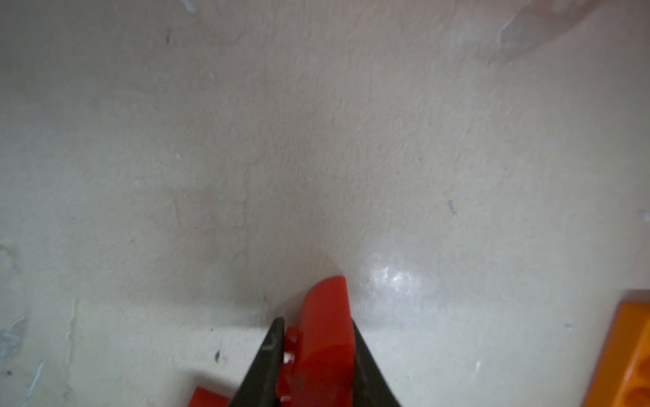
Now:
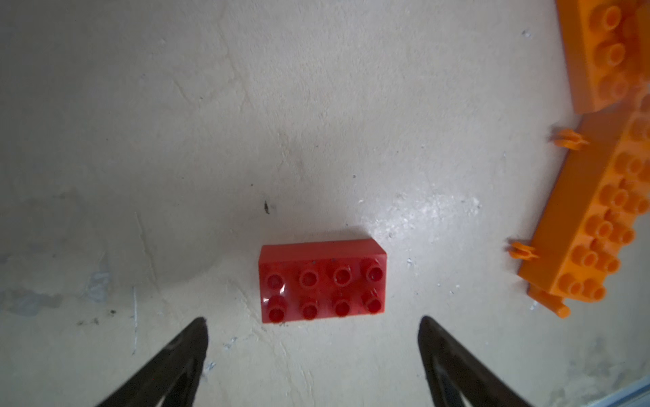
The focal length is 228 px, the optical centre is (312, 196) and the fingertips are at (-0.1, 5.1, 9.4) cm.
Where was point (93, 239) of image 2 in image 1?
[16, 300]
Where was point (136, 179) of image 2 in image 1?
[89, 269]
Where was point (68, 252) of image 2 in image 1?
out of view
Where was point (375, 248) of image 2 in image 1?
out of view
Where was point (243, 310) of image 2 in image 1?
out of view
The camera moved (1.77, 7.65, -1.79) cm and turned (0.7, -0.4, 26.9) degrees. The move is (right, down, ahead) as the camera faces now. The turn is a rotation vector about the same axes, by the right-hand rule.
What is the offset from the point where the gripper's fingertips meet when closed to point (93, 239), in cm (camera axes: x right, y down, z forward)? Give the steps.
Match in image 1: (16, 300)
Lens distortion: small
Without the rotation = (16, 300) rotated by (-0.7, 0.4, -26.9) degrees = (97, 425)
Parallax in y = 425 − 239 = 186 px
Pixels from centre = 425 − 196 = 229 px
Depth = (focal length × move down − pixels from centre × move ahead) ÷ parallax = (228 × 7.65 − 229 × (-1.79)) ÷ 186 = (1744.2 − (-409.91)) ÷ 186 = 2154.11 ÷ 186 = 11.6 cm
Right of the camera = (x − centre x) × depth ÷ focal length = (93 − 312) × 11.6 ÷ 228 = -11.1 cm
Down from the camera = (y − centre y) × depth ÷ focal length = (239 − 196) × 11.6 ÷ 228 = 2.2 cm
Offset = (right, down, depth) − fingertips = (-11.1, 2.2, 11.6) − (-0.1, 5.1, 9.4) = (-11.0, -2.9, 2.2) cm
Is that point where the fingertips would close? no
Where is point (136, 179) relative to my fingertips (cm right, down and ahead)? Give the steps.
Match in image 1: (89, 269)
Lens distortion: small
Without the rotation = (89, 269) rotated by (-0.7, 0.4, -26.9) degrees = (148, 364)
Parallax in y = 364 − 179 = 185 px
Pixels from centre = 364 − 196 = 168 px
Depth = (focal length × move down − pixels from centre × move ahead) ÷ parallax = (228 × 7.65 − 168 × (-1.79)) ÷ 185 = (1744.2 − (-300.72)) ÷ 185 = 2044.92 ÷ 185 = 11.1 cm
Right of the camera ≈ -8.5 cm
Down from the camera ≈ -0.7 cm
Offset = (right, down, depth) − fingertips = (-8.5, -0.7, 11.1) − (-0.1, 5.1, 9.4) = (-8.4, -5.8, 1.7) cm
Is that point where the fingertips would close? no
